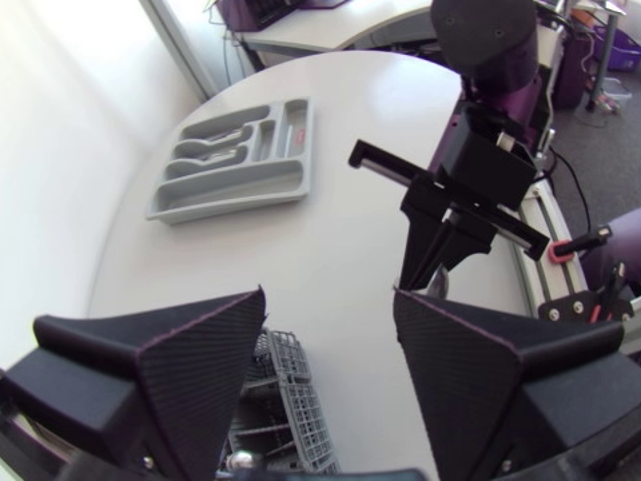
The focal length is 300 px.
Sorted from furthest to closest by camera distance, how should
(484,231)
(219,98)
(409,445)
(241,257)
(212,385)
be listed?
(219,98), (241,257), (409,445), (484,231), (212,385)

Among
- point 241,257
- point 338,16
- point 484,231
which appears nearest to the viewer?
point 484,231

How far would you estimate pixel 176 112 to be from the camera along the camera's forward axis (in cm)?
102.1

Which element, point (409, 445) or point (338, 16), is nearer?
point (409, 445)

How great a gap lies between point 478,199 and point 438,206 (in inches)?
1.14

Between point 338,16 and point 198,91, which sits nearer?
point 198,91

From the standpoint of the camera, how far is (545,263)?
0.316 metres

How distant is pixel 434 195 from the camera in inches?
7.36

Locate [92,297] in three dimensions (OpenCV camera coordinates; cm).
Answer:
(-56.6, 15.3, 59.0)

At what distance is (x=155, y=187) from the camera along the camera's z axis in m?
0.596

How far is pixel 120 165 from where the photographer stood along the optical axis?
2.465 ft

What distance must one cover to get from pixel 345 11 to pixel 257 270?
1.067 metres

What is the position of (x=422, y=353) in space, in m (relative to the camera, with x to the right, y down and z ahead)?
(0.029, 0.032, 0.079)

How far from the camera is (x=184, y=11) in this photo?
0.959 meters

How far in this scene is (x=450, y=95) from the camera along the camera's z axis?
1.825ft

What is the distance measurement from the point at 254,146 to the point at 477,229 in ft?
1.626

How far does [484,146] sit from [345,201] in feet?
1.247

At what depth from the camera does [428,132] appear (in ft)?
1.719

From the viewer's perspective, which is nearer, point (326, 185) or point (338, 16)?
point (326, 185)

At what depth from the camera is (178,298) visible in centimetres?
50.9

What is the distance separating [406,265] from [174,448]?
7.42 inches

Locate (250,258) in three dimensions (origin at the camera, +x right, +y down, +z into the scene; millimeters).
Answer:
(-119, 31, 504)

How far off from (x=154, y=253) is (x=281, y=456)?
0.477m
